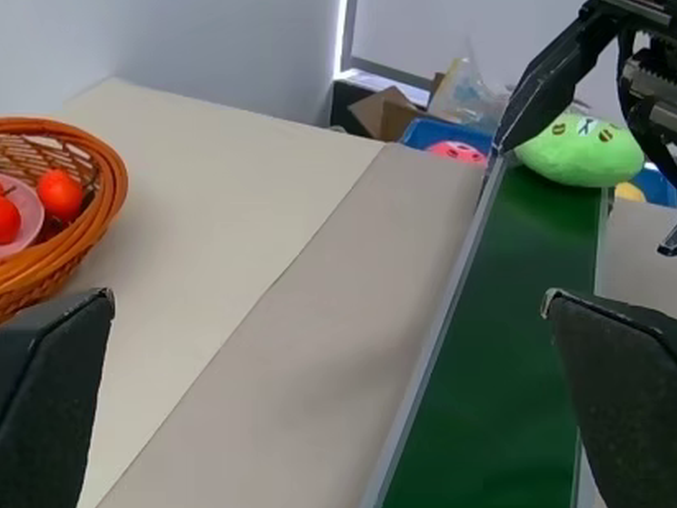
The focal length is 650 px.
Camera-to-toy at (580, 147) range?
around 49.7 cm
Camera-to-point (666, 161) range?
around 28.0 cm
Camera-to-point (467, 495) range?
around 27.7 cm
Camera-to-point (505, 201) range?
around 49.5 cm
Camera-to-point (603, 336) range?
around 9.2 cm
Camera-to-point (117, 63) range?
around 77.9 cm
